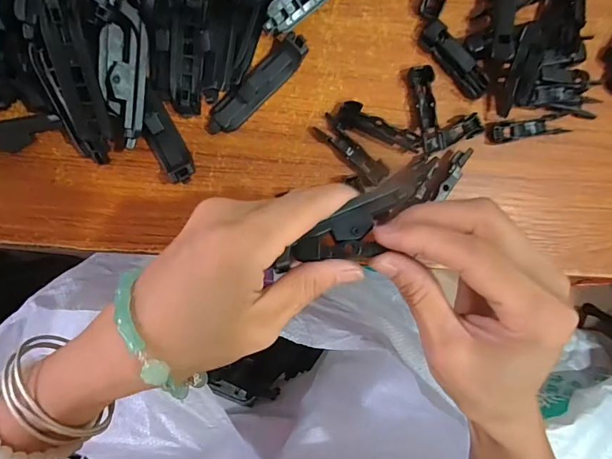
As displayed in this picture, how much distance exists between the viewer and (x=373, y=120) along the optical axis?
25.6 centimetres

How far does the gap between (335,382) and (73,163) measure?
363 millimetres

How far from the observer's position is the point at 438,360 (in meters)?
0.177

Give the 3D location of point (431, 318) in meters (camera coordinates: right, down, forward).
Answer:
(0.056, 0.040, 0.177)

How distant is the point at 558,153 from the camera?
0.276 metres

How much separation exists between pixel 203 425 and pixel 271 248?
0.288 metres

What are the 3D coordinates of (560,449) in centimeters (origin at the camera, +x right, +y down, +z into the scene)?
(46.6, 40.2, 72.3)

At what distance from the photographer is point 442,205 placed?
0.173m

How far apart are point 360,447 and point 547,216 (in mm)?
274

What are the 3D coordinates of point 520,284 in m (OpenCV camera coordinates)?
(0.083, 0.021, 0.154)

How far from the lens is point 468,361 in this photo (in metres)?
0.171

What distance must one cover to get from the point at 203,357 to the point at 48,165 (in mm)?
165

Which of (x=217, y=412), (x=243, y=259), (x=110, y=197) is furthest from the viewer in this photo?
(x=217, y=412)

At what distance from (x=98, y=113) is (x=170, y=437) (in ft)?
0.921

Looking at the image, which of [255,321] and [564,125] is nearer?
[255,321]

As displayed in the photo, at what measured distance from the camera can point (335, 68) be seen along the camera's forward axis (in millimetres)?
257

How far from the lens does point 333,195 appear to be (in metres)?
0.176

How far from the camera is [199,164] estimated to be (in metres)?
0.250

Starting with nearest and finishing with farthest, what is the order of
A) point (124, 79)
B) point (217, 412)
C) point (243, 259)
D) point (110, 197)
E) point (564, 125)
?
point (243, 259), point (124, 79), point (110, 197), point (564, 125), point (217, 412)

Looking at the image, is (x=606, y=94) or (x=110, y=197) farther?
(x=606, y=94)

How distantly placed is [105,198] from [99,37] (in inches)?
3.53

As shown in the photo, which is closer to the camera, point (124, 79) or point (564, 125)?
point (124, 79)

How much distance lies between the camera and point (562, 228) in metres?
0.277
